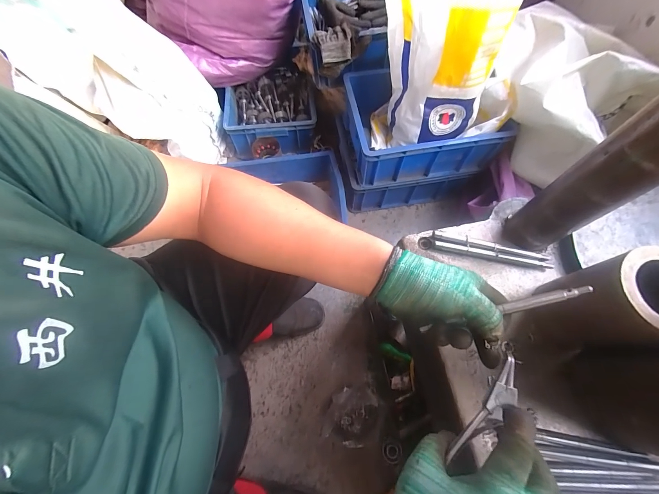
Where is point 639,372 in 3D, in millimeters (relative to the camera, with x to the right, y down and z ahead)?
(314, 127, 290)

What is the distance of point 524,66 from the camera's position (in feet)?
2.253

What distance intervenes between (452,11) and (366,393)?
0.799 metres

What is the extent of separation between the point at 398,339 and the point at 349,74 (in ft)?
2.397

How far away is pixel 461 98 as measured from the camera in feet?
2.136

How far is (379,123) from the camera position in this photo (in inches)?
33.85

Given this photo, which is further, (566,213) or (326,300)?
(326,300)

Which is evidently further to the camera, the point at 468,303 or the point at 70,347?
the point at 468,303

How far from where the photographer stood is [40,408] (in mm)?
180

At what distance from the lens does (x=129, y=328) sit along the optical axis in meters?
0.255

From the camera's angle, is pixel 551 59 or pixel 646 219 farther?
pixel 551 59

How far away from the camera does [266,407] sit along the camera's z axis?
732 mm

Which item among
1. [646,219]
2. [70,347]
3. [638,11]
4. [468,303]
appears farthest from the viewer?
[638,11]

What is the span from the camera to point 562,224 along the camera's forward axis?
36.0 centimetres

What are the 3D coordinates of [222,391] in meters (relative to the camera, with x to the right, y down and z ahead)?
(-0.139, 0.187, 0.371)

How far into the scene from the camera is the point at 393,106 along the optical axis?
2.589 feet

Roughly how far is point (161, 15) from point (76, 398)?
100.2 centimetres

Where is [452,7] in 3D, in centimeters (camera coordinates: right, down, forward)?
(21.9, -42.6, 50.9)

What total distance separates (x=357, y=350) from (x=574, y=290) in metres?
0.577

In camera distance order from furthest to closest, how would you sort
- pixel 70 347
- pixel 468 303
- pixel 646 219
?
pixel 646 219 > pixel 468 303 > pixel 70 347

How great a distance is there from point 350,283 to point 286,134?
29.36 inches

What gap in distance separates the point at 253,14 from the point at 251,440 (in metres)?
1.091

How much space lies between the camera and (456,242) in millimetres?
413
